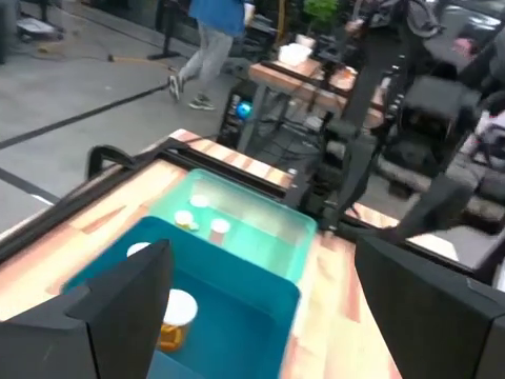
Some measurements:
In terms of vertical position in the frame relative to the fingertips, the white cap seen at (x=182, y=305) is further down.
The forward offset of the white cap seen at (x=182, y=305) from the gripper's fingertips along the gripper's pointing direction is 23 cm.
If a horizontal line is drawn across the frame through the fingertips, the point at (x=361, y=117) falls above it.
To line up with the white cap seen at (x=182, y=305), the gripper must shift left.
